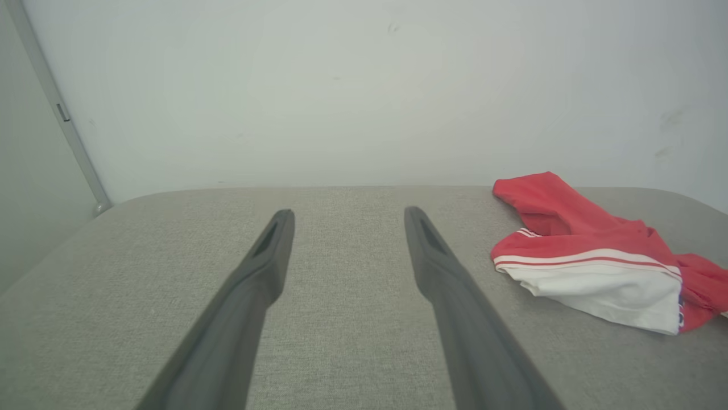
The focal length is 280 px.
1. Is the surface at [87, 77] nearer than 0.3 m to the camera or not?
No.
2. Distance of the surface at [333, 247] relative to the surface at [247, 237], in metres? Leave out the unit.
0.110
3. In this picture, how far from the camera is the surface at [209, 159], in metres? Leave out the unit.
0.615
